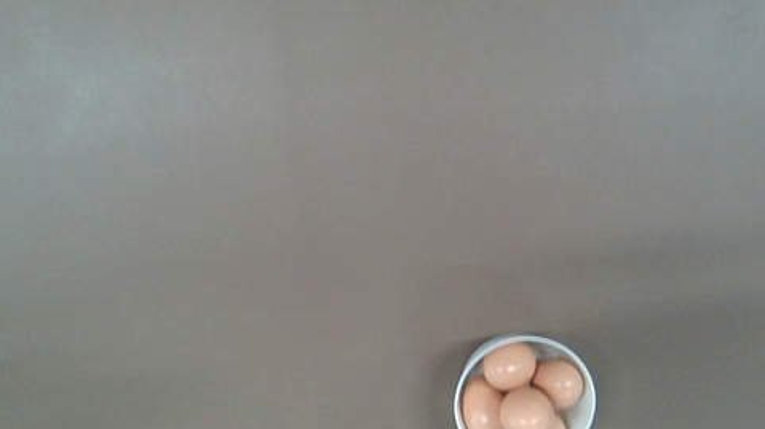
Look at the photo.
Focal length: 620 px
The distance from the camera to the egg @ (511, 364) comes out to 0.506 meters.
The estimated width of the egg @ (511, 364) is 0.045 meters.
